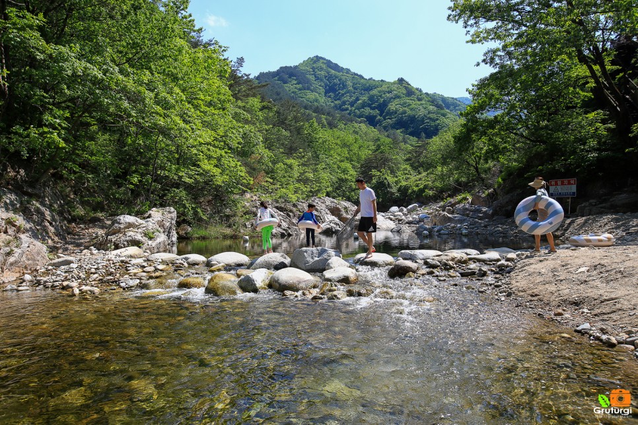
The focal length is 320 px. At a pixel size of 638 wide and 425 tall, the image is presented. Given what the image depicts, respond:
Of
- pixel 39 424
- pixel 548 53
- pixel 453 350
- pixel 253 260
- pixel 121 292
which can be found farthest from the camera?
pixel 548 53

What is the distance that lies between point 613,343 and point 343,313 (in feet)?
11.9

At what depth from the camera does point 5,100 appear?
11.0 metres

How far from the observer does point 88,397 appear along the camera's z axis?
122 inches

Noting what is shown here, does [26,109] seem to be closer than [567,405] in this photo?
No

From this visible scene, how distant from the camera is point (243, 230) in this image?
912 inches

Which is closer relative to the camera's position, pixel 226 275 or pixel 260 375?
pixel 260 375

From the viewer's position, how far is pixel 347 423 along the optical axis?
274 cm

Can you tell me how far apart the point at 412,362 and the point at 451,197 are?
43577mm

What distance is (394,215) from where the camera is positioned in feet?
126

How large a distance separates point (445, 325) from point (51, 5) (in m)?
17.2

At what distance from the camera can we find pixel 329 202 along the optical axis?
1551 inches

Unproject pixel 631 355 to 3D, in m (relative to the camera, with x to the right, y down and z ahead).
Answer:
(3.58, 1.64, 3.68)

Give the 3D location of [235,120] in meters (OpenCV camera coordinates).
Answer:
(-7.10, -7.83, 27.38)

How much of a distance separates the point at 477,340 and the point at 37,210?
13.9m

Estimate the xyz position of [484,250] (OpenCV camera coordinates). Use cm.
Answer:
(653, 150, 1270)

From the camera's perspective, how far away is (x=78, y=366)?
3713mm

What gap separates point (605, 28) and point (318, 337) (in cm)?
1978

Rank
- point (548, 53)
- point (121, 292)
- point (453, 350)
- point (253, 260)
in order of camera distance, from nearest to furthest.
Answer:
1. point (453, 350)
2. point (121, 292)
3. point (253, 260)
4. point (548, 53)

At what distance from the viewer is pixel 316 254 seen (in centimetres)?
960

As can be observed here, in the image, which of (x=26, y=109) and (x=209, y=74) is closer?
(x=26, y=109)

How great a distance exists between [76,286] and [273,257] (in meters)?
4.87

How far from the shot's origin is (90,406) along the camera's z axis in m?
2.94
